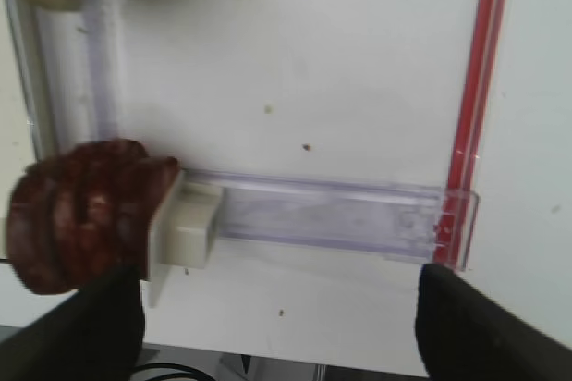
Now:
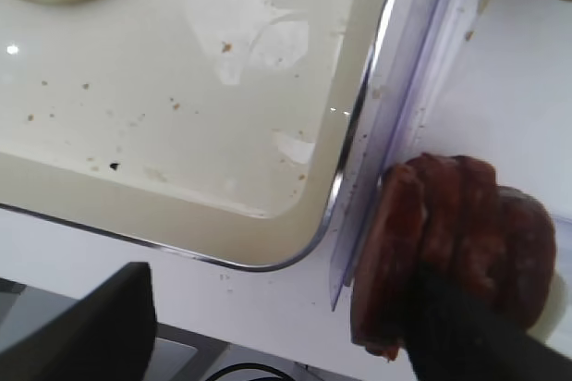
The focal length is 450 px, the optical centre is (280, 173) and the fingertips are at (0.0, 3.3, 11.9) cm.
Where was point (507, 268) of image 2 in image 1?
[113, 214]
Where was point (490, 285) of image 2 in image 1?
[91, 228]
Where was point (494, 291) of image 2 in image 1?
[95, 233]
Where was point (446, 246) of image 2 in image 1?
[69, 206]
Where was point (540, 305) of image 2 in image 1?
[147, 238]
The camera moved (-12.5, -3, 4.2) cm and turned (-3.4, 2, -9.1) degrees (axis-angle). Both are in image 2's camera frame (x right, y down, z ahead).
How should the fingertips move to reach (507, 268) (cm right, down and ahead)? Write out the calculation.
Same point in image 1: (113, 214)
Lens distortion: small
Corrected for the turn = (113, 214) rotated by (3.4, -2, 9.1) degrees = (93, 159)
Parallax in x = 93 - 507 = -414 px
Pixels from centre = 93 - 280 = -187 px
Depth = (focal length × move right - pixels from centre × move ahead) / parallax = (450 × (-12.5) - (-187) × 4.2) / (-414) = (-5625 - (-785.4)) / (-414) = -4839.6 / (-414) = 11.7 cm
Right of the camera = (x - centre x) × depth / focal length = (507 - 280) × 11.7 / 450 = 5.9 cm
Down from the camera = (y - centre y) × depth / focal length = (268 - 173) × 11.7 / 450 = 2.5 cm
From the fingertips = (right, down, depth) - fingertips = (5.9, 2.5, 11.7) - (0.0, 3.3, 11.9) = (5.9, -0.8, -0.2) cm
If I closed now, would that point be between the fingertips? no
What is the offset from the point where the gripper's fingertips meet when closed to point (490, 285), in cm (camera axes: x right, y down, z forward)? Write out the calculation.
Same point in image 1: (91, 228)
Lens distortion: small
Corrected for the turn = (91, 228) rotated by (3.4, -2, 9.1) degrees = (69, 170)
Parallax in x = 69 - 490 = -421 px
Pixels from centre = 69 - 280 = -211 px
Depth = (focal length × move right - pixels from centre × move ahead) / parallax = (450 × (-12.5) - (-211) × 4.2) / (-421) = (-5625 - (-886.2)) / (-421) = -4738.8 / (-421) = 11.3 cm
Right of the camera = (x - centre x) × depth / focal length = (490 - 280) × 11.3 / 450 = 5.3 cm
Down from the camera = (y - centre y) × depth / focal length = (285 - 173) × 11.3 / 450 = 2.8 cm
From the fingertips = (right, down, depth) - fingertips = (5.3, 2.8, 11.3) - (0.0, 3.3, 11.9) = (5.3, -0.5, -0.6) cm
If I closed now, would that point be between the fingertips? no
